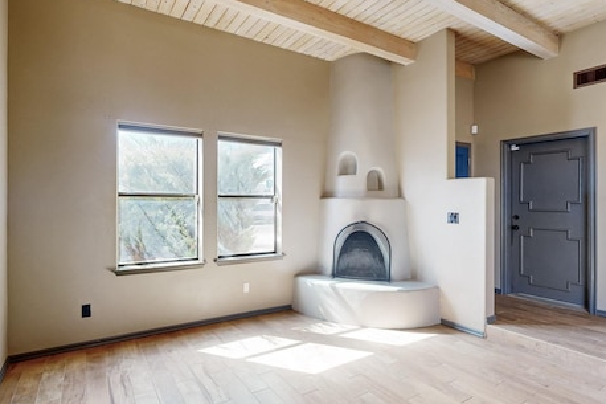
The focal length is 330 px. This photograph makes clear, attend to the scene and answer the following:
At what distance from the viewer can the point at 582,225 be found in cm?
418

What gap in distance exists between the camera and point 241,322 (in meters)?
3.57

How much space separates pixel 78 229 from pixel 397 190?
3542mm

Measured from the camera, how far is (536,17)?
12.4ft

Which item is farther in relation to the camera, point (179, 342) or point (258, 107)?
point (258, 107)

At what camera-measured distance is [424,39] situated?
4.02 m

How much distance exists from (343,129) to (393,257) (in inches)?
67.0

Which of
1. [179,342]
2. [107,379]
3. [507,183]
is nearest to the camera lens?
[107,379]

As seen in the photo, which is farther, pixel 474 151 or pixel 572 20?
pixel 474 151

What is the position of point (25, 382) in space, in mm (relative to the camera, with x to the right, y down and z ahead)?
(-2045, 1323, 2175)

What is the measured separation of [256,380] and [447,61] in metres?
3.71

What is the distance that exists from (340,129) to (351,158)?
1.32 feet

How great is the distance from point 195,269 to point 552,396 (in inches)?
119

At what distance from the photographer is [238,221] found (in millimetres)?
3765

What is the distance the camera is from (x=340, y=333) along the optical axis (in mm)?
3438

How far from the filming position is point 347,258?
4.16 m

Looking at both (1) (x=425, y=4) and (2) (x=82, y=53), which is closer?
(2) (x=82, y=53)

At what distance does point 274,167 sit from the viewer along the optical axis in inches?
160

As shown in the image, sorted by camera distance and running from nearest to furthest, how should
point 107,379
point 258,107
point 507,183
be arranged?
point 107,379 < point 258,107 < point 507,183

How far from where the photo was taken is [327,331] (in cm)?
345

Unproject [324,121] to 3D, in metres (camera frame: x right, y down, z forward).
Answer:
(0.24, -1.06, 4.41)

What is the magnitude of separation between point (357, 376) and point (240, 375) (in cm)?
90

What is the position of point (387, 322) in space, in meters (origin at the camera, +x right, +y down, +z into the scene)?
(0.84, 1.26, 3.61)
